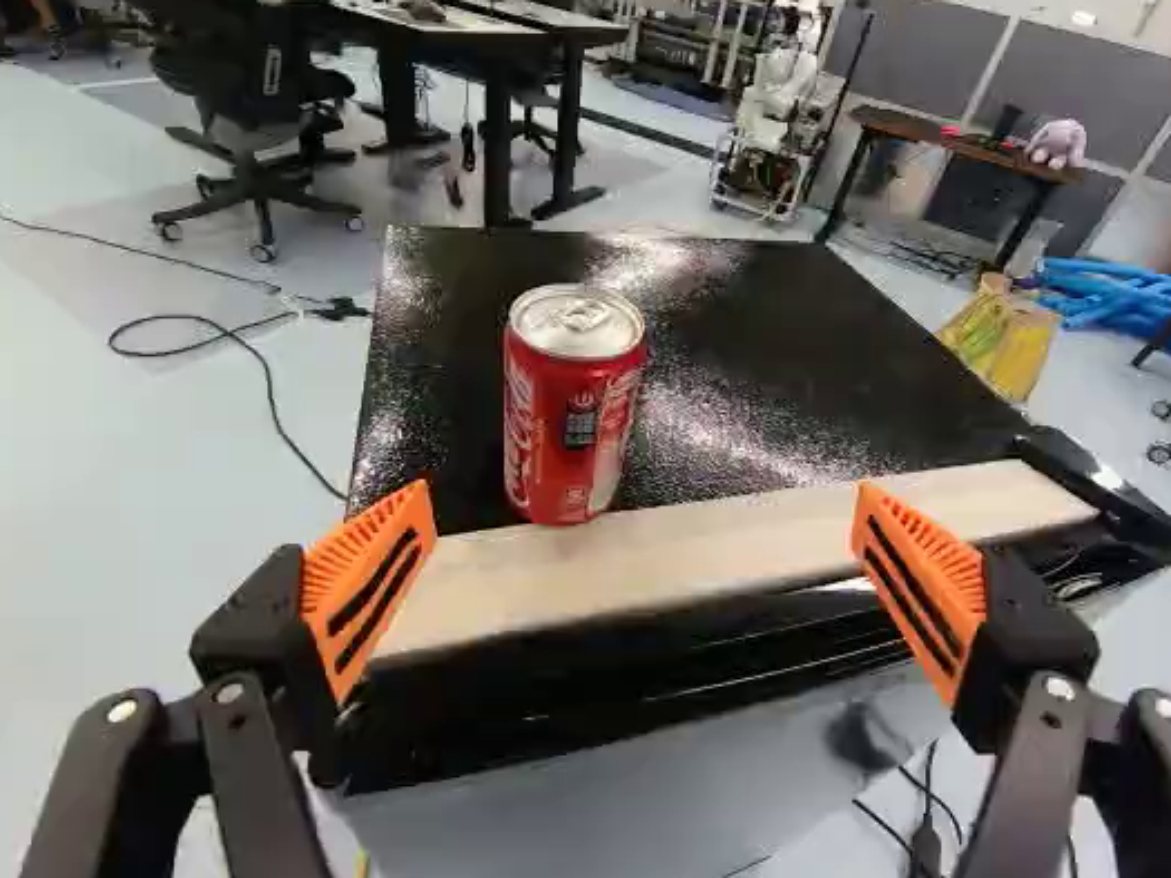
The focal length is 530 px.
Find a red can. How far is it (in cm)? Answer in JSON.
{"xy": [572, 353], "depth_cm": 20.1}
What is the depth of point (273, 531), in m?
1.06
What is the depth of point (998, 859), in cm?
7.8
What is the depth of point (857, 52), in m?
2.74
